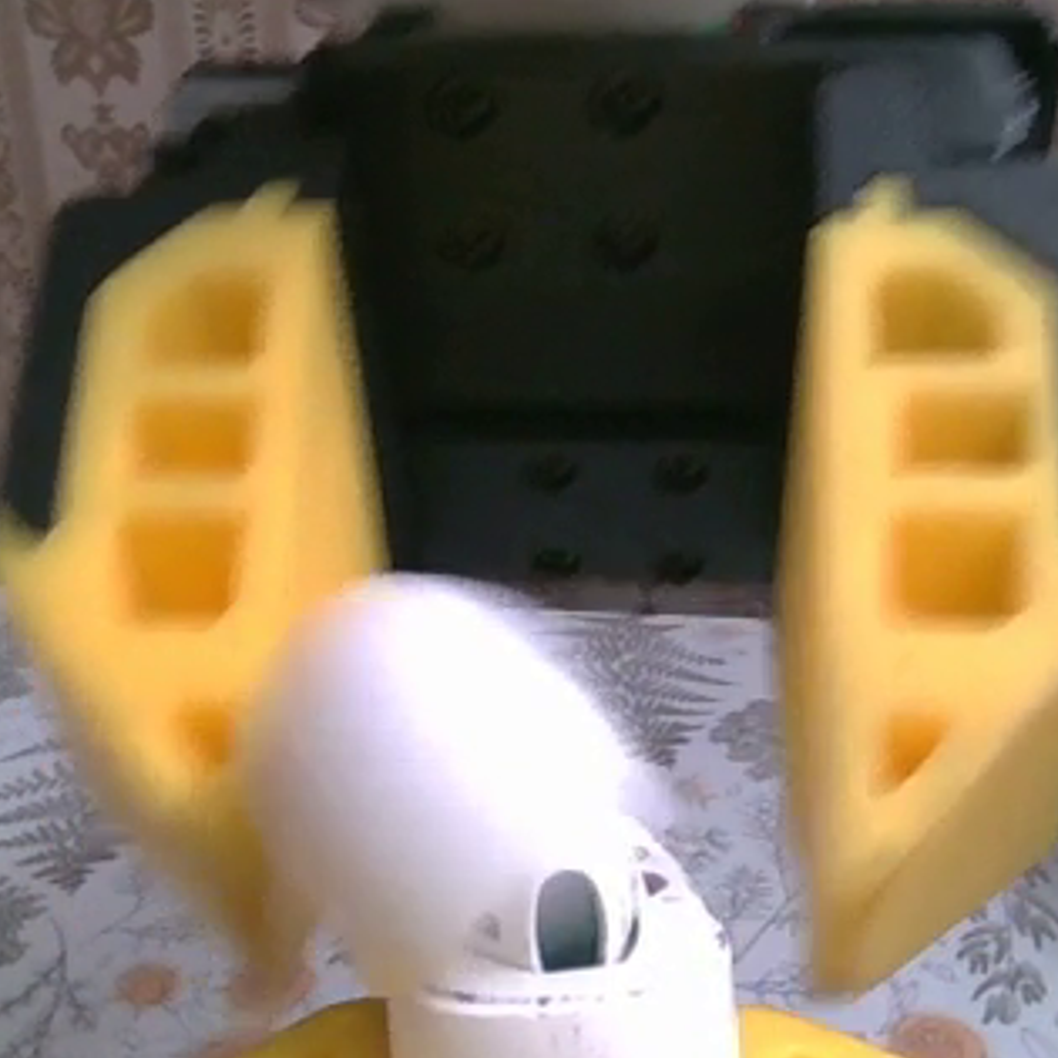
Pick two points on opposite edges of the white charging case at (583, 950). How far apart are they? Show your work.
Actual size ≈ 1.8 cm
Edges: (392, 1019), (705, 907)
Size in pixels = √((705 - 392)² + (1019 - 907)²) = 332 px
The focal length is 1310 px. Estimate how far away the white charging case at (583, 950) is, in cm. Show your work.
Distance from the camera = focal length × actual size / size in pixels = 1310 × 1.8 / 332 = 7.1 cm
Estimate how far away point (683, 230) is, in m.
0.14
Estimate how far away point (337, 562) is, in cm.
12.0
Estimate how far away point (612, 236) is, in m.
0.14
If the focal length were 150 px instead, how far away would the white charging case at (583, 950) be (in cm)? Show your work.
Distance from the camera = focal length × actual size / size in pixels = 150 × 1.8 / 332 = 0.8 cm
